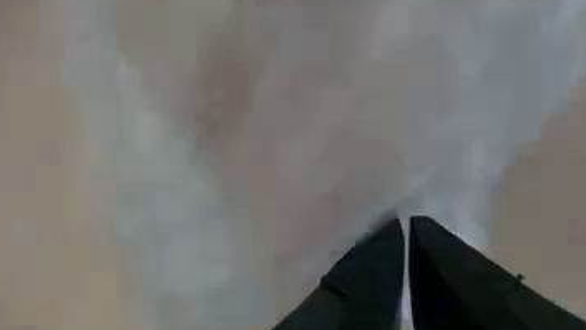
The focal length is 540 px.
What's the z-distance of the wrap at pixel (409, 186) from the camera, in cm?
14.4 cm or so.
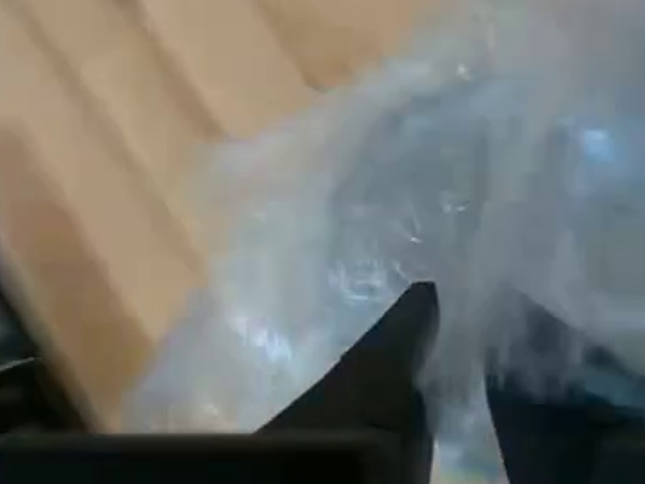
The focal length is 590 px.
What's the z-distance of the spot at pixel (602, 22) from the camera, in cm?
19.8 cm or so.
